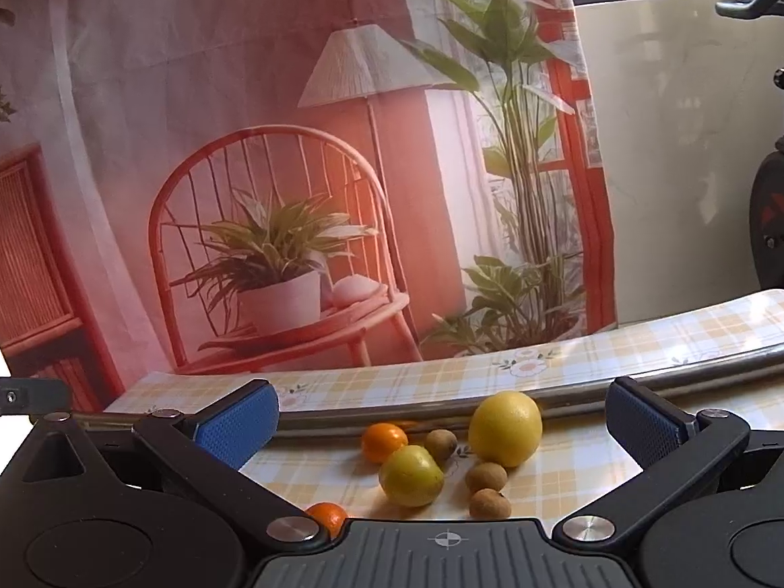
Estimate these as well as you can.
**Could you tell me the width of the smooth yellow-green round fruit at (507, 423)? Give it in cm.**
5.3 cm

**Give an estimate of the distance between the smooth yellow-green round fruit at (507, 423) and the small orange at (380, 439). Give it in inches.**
4.3 in

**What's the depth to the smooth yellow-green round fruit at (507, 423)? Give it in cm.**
35.2 cm

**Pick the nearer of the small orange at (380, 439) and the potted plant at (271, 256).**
the small orange

